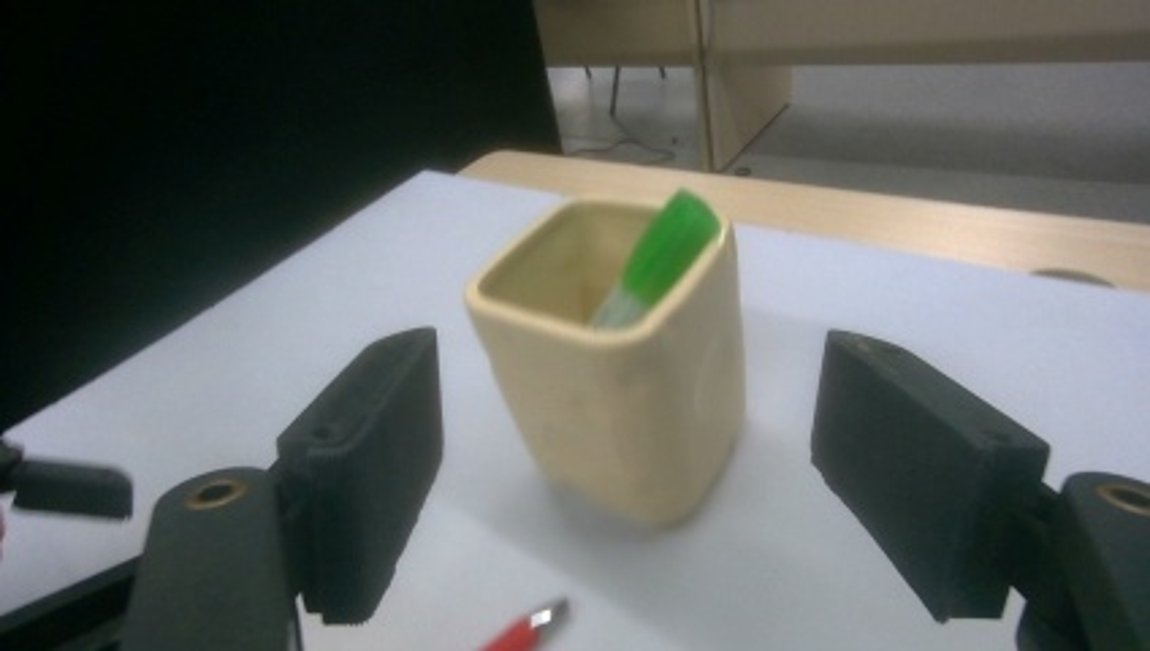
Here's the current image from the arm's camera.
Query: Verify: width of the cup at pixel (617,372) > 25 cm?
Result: no
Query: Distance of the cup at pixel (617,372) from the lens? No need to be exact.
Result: 19 cm
